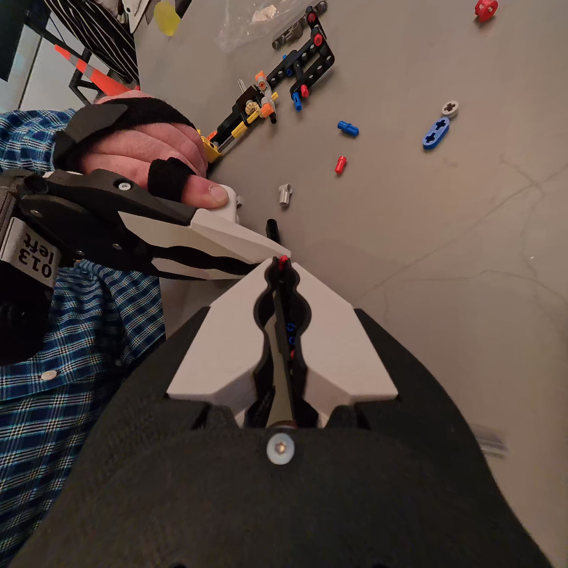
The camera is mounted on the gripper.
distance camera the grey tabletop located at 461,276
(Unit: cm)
Estimated at 11.2 cm.

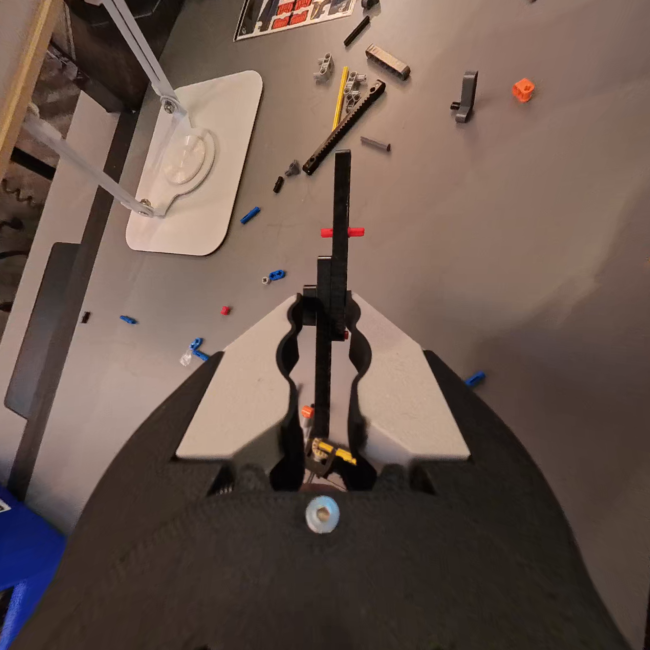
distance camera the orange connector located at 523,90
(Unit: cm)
Estimated at 20.1 cm.

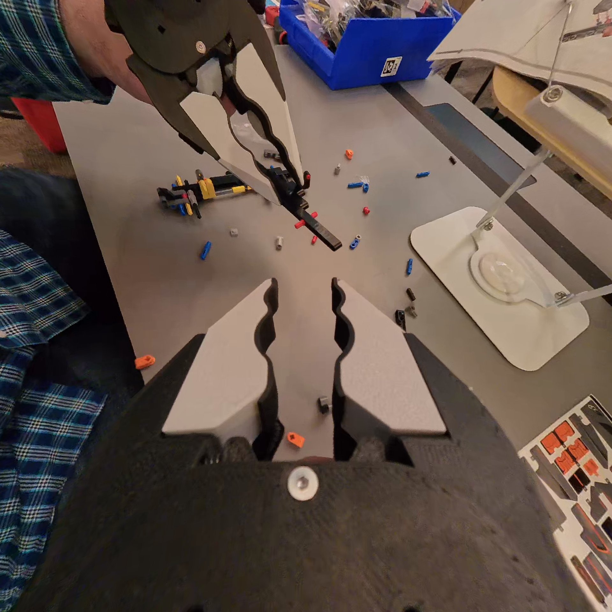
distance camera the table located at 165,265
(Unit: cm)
Estimated at 28.5 cm.

